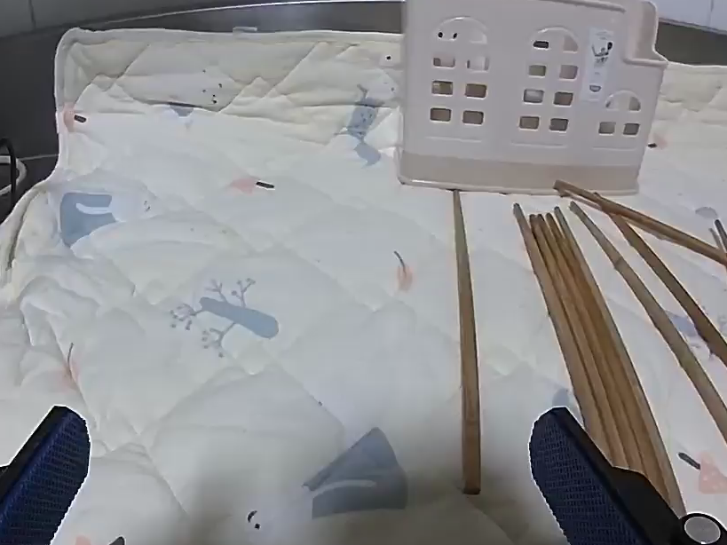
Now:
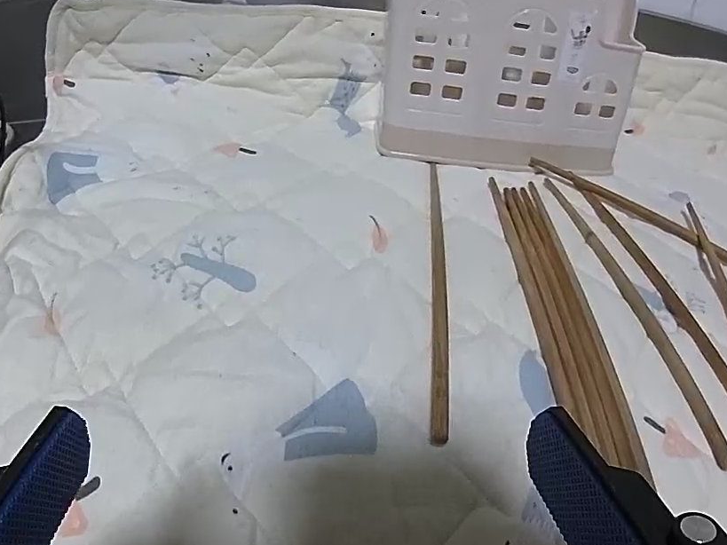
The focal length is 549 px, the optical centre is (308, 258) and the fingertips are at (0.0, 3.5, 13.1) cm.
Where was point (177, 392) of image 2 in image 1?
[201, 448]
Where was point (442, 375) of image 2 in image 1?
[474, 422]
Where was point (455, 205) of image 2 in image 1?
[481, 236]
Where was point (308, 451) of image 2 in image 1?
[336, 507]
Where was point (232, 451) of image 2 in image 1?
[258, 508]
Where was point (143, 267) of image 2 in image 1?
[161, 314]
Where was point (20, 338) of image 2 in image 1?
[38, 393]
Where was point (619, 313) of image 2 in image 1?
[651, 343]
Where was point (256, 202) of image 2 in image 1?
[275, 242]
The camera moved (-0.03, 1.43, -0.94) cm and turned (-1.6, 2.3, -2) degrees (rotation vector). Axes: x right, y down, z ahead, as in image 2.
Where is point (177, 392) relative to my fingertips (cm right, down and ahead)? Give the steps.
In image 1: (201, 448)
Lens distortion: too large to triangulate
Estimated depth ≈ 23.3 cm
Right of the camera ≈ -5.8 cm
Down from the camera ≈ 5.9 cm
Offset = (right, down, depth) - fingertips = (-5.8, 5.9, 23.3) - (0.0, 3.5, 13.1) = (-5.8, 2.4, 10.2) cm
Between the fingers? no
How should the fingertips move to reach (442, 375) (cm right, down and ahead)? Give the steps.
In image 1: (474, 422)
Lens distortion: too large to triangulate
Estimated depth ≈ 24.2 cm
Right of the camera ≈ 6.1 cm
Down from the camera ≈ 5.3 cm
Offset = (right, down, depth) - fingertips = (6.1, 5.3, 24.2) - (0.0, 3.5, 13.1) = (6.1, 1.8, 11.1) cm
Between the fingers? no
